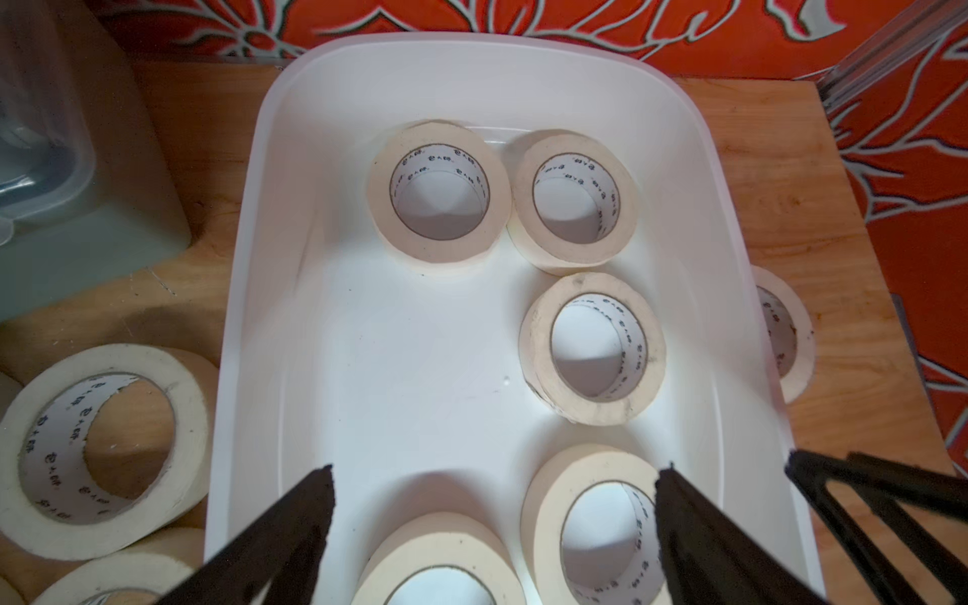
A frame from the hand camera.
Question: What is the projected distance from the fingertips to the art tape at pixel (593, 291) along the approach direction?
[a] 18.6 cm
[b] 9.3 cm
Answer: [a]

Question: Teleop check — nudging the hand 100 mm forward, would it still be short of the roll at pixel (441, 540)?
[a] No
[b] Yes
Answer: [a]

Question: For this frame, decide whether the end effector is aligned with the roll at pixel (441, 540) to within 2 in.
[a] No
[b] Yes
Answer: [a]

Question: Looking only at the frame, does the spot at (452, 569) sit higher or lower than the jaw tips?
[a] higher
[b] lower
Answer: [b]

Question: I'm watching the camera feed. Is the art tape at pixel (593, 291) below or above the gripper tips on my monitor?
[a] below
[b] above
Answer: [b]

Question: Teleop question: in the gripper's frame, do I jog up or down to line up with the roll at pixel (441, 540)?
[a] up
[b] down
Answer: [b]

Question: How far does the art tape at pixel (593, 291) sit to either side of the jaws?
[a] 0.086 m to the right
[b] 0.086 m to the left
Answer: [a]

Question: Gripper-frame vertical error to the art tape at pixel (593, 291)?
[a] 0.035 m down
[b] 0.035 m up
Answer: [a]

